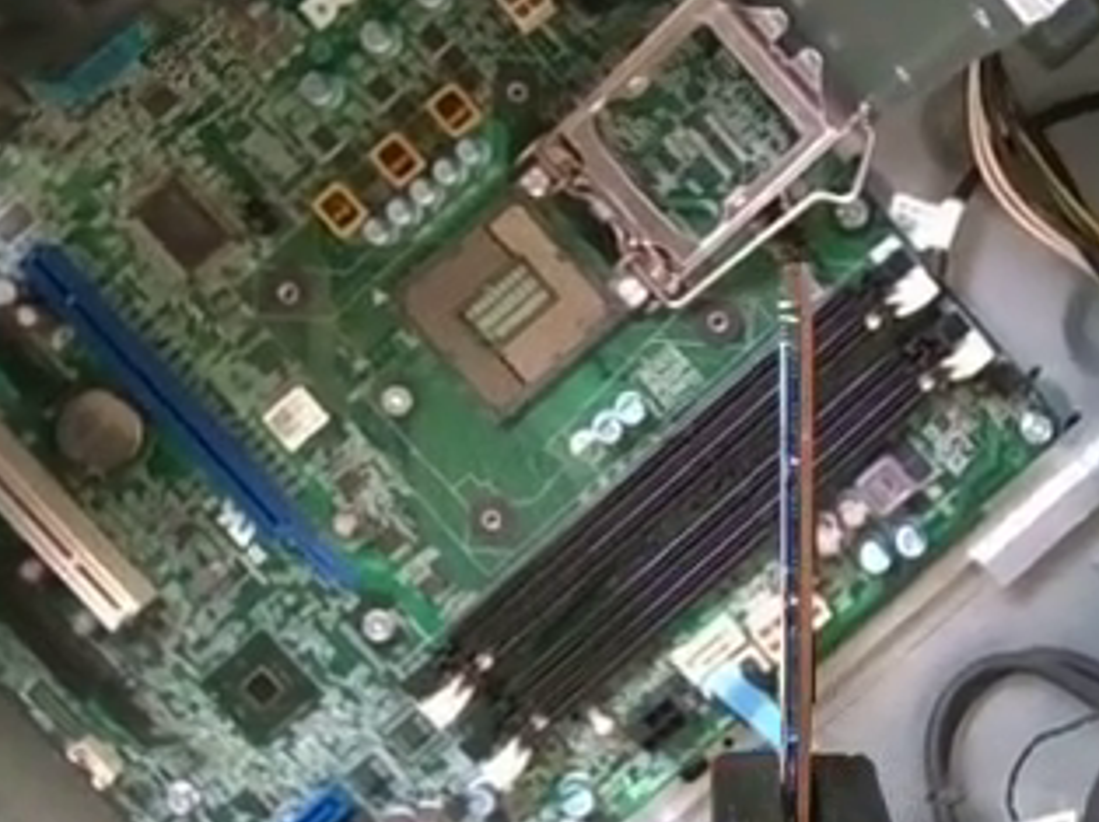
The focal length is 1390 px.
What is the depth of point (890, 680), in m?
0.37
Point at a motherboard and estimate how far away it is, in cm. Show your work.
Pixel: (295, 400)
Edges: (25, 706), (781, 51)
Span in the image = sqrt((781 - 25)^2 + (706 - 51)^2) = 1000 px
Physical span ≈ 24.5 cm
Depth = focal length * physical span / span in the image = 1390 * 24.5 / 1000 = 34.1 cm
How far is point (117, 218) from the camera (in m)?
0.34
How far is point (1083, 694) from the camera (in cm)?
36.0
